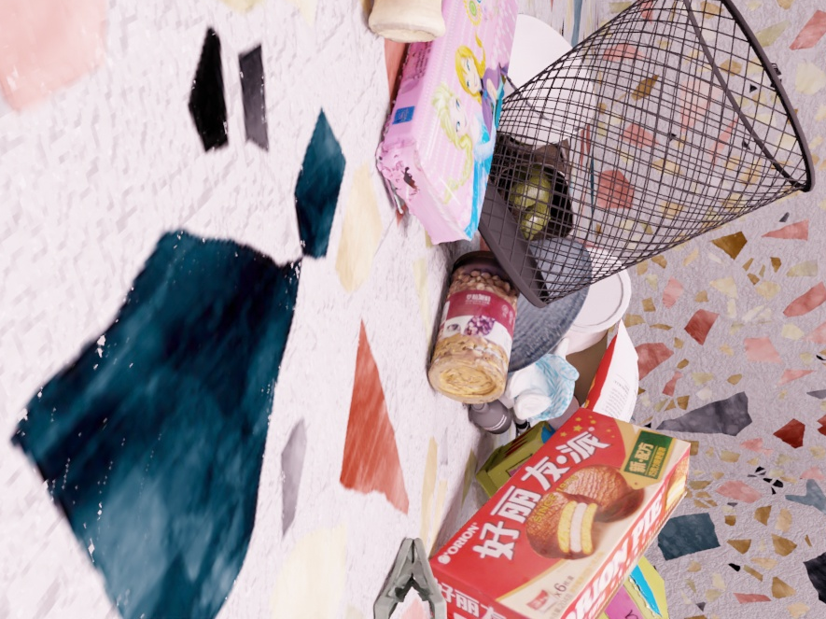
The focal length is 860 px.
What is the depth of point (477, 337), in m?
0.615
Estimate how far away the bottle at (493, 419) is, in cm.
78.6
